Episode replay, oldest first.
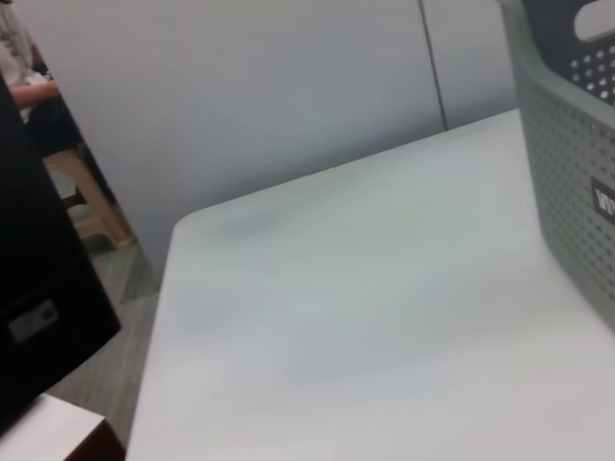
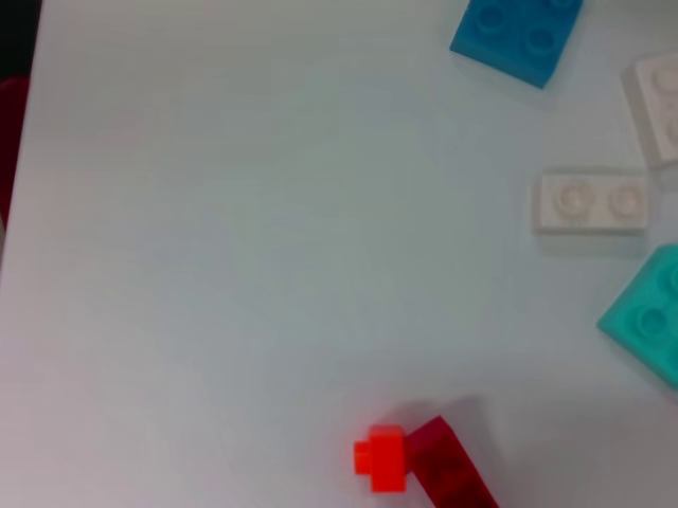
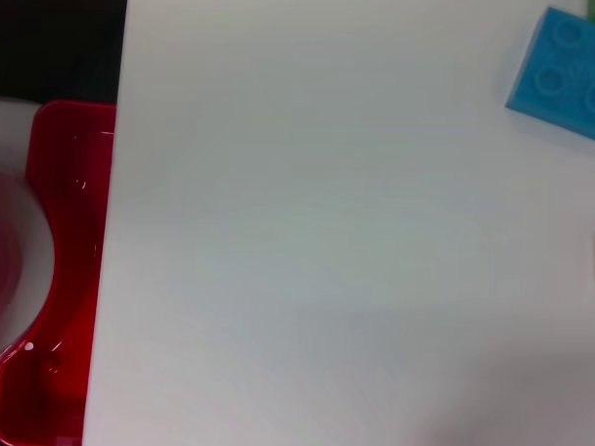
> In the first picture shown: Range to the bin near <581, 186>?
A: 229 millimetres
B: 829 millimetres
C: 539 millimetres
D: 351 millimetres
D
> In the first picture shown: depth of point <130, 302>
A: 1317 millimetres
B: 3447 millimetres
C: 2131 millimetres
C
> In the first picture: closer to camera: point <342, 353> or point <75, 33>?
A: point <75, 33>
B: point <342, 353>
B
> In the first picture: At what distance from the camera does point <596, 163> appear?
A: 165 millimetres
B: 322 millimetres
B
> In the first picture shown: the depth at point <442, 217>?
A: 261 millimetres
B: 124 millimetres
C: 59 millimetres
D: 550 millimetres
D
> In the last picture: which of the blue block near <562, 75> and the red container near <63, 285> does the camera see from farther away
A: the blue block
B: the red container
B
